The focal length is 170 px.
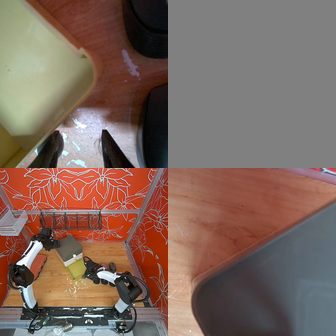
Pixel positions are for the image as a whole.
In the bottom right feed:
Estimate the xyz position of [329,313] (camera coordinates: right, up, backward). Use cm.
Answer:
(4.7, -3.6, -11.0)

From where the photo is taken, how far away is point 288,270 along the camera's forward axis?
0.104 meters

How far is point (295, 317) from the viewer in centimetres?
10.2

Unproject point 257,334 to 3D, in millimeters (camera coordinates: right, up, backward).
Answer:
(3, -43, -92)

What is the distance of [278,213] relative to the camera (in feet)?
1.164

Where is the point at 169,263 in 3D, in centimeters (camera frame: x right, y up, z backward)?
(-13.9, -1.8, -26.8)

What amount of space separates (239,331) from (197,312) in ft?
0.081

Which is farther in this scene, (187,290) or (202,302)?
(187,290)

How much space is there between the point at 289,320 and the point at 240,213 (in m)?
0.253

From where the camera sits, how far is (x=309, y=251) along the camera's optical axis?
11.1cm

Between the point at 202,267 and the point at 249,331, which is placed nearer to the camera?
the point at 249,331

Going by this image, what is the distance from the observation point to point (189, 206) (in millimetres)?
292

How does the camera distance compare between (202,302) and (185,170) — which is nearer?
(202,302)

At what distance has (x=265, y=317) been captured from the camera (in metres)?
0.095

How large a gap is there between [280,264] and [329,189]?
363 millimetres

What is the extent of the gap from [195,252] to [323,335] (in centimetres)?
23.4

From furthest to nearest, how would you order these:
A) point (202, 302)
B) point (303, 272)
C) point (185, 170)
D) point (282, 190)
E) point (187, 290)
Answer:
point (282, 190)
point (185, 170)
point (187, 290)
point (303, 272)
point (202, 302)

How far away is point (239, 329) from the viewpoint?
0.089 metres

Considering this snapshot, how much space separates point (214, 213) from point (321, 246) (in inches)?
9.13

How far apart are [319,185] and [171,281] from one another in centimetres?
35.2

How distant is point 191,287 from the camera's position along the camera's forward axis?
27.6cm

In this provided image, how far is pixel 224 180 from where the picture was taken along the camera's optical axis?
12.73 inches

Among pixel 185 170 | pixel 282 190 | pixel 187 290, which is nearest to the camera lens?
pixel 187 290
